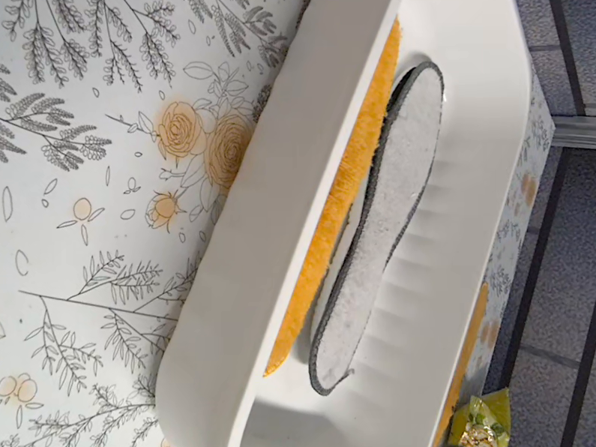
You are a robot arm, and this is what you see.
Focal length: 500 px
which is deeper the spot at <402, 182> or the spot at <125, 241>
The spot at <402, 182>.
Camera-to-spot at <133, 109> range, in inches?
8.7 inches.
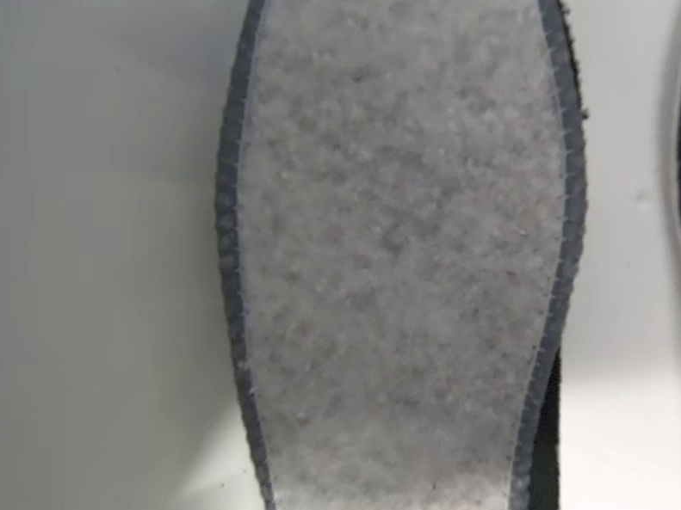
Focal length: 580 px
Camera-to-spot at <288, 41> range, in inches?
5.4 inches.
